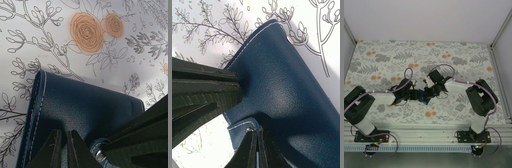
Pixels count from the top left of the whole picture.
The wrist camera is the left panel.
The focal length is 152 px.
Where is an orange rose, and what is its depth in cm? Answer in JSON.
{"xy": [86, 28], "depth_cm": 14.1}
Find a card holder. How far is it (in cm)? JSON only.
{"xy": [81, 105], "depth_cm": 10.8}
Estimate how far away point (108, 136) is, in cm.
10.9
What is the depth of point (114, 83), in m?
0.151
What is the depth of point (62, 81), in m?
0.105
